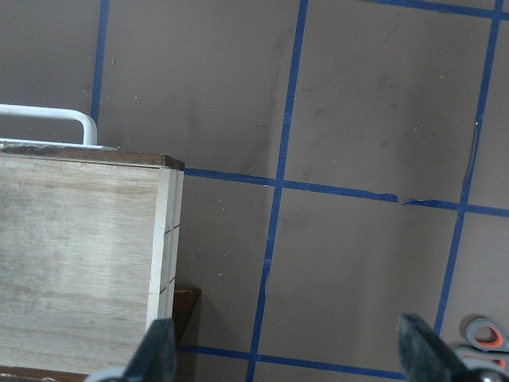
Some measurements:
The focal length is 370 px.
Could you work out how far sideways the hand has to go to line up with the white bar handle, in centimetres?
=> 23.3 cm to the left.
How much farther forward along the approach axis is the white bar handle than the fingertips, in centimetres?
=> 18.8 cm.
